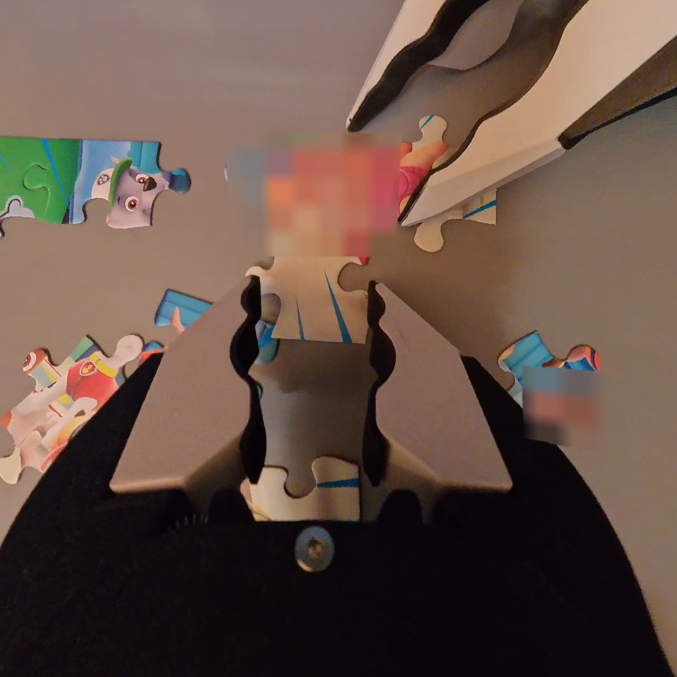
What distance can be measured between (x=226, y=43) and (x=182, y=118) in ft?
0.155

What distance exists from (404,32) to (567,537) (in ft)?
0.547

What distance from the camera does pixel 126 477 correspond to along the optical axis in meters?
0.063

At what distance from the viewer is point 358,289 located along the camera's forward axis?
0.161 meters

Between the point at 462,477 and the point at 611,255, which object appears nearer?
the point at 462,477

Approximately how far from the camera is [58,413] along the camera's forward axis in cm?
15.7

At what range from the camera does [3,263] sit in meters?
0.161

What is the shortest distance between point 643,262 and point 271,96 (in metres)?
0.197

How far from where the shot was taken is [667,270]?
162mm

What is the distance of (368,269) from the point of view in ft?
0.531

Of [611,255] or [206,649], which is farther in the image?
[611,255]

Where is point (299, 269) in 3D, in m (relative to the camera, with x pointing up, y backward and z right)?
(0.035, -0.162, -0.019)

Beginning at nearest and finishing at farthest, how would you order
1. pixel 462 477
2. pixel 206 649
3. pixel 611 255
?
pixel 206 649
pixel 462 477
pixel 611 255

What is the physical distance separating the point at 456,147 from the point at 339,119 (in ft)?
0.197

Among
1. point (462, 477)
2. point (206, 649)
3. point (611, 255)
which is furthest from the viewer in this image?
point (611, 255)

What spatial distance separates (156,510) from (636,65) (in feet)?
0.522

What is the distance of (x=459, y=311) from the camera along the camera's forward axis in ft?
0.528

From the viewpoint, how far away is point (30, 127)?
0.164 metres

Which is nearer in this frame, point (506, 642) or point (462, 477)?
point (506, 642)

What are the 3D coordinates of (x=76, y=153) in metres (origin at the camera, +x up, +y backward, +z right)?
(0.097, -0.163, -0.137)

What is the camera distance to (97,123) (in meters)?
0.164

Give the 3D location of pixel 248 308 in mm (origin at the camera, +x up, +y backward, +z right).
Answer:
(11, -115, -31)

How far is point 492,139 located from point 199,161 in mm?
135
